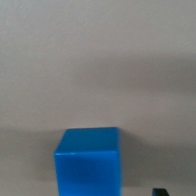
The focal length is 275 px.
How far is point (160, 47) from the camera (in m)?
0.228
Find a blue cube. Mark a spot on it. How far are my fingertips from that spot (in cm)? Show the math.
Where the fingertips would meet: at (74, 194), depth ~ 16.4 cm
Blue cube: at (88, 166), depth ~ 20.9 cm
Forward = object depth - fingertip depth = 20.9 - 16.4 = 4.5 cm
Right of the fingertips ~ 0.8 cm
Down from the fingertips ~ -0.5 cm
Total distance = sqrt(forward**2 + right**2 + down**2) = sqrt(4.5**2 + 0.8**2 + (-0.5)**2) = 4.6 cm
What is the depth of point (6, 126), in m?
0.260
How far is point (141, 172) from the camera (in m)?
0.260
